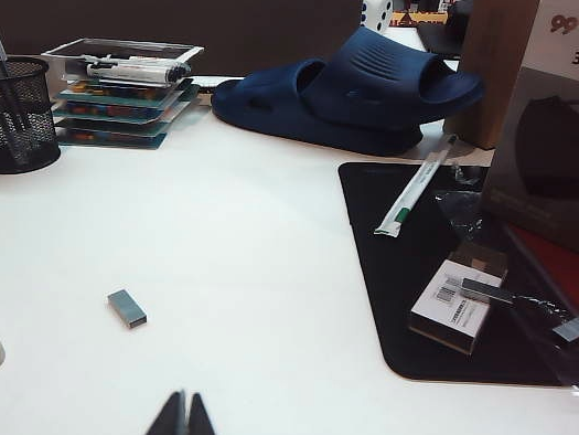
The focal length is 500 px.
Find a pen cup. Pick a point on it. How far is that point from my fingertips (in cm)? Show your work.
Where the fingertips would meet: pixel (185, 405), depth ≈ 9.6 cm
Pen cup: pixel (9, 112), depth ≈ 49.3 cm
Ahead = object depth − fingertip depth = 49.3 − 9.6 = 39.7 cm
Right of the fingertips ≈ -20.9 cm
Down from the fingertips ≈ -13.3 cm
Distance = √(ahead² + right² + down²) = √(39.7² + (-20.9)² + (-13.3)²) = 46.8 cm
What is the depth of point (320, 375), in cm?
28.8
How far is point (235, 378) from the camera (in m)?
0.29
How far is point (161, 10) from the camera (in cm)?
71.1
